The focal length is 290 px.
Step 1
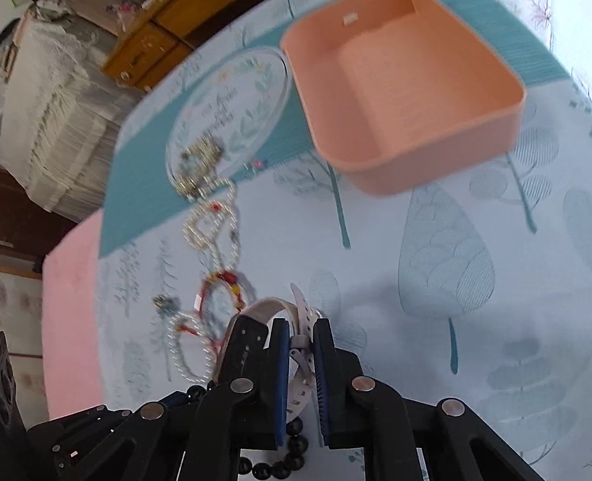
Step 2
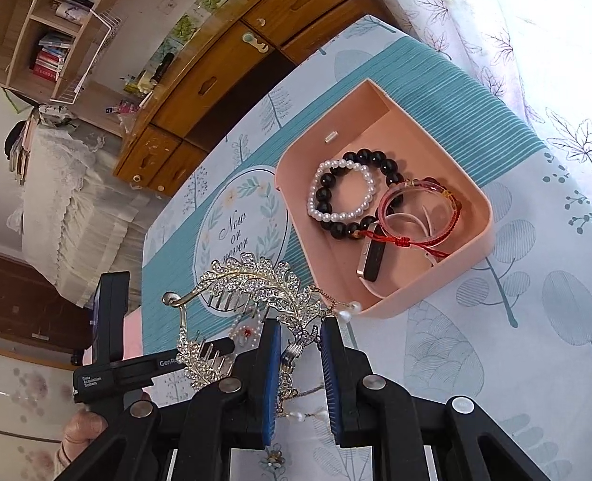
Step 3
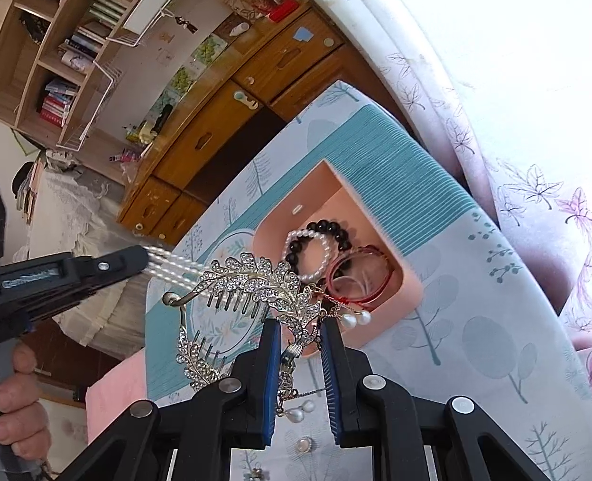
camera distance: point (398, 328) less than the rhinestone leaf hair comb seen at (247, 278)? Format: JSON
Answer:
{"answer": false}
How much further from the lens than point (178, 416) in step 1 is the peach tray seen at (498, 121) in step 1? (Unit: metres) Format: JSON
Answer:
{"answer_m": 0.042}
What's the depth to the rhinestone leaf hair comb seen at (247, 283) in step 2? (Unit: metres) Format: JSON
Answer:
{"answer_m": 0.150}
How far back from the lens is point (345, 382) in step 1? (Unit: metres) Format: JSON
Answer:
{"answer_m": 0.076}
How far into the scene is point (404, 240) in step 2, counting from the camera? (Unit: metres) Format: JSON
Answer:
{"answer_m": 0.187}
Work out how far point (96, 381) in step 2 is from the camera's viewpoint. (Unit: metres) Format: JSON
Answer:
{"answer_m": 0.170}
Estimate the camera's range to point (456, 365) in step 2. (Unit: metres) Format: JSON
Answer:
{"answer_m": 0.164}
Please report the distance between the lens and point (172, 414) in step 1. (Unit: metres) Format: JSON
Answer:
{"answer_m": 0.061}
